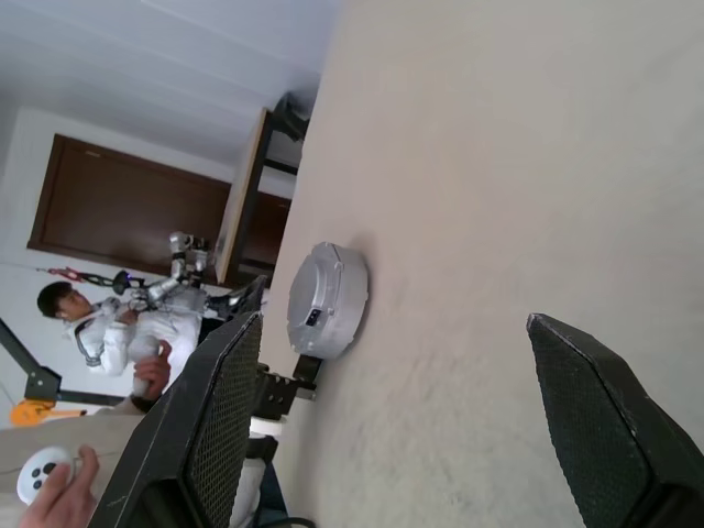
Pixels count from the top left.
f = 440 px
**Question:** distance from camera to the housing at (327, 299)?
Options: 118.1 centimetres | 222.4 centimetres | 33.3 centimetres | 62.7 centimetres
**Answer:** 33.3 centimetres

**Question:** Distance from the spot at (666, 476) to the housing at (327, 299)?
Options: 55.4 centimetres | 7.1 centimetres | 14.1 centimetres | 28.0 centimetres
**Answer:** 28.0 centimetres

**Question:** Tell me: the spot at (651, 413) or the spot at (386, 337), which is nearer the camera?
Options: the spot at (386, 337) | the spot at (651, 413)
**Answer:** the spot at (651, 413)

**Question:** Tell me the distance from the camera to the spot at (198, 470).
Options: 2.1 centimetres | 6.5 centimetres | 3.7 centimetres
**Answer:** 6.5 centimetres

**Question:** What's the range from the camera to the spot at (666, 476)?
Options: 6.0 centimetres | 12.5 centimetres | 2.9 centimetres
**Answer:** 6.0 centimetres

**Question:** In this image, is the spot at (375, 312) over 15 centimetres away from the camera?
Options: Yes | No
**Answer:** Yes

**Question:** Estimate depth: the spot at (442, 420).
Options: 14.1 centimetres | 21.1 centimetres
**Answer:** 21.1 centimetres

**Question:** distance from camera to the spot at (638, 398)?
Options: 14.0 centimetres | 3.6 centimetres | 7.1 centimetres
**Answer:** 7.1 centimetres

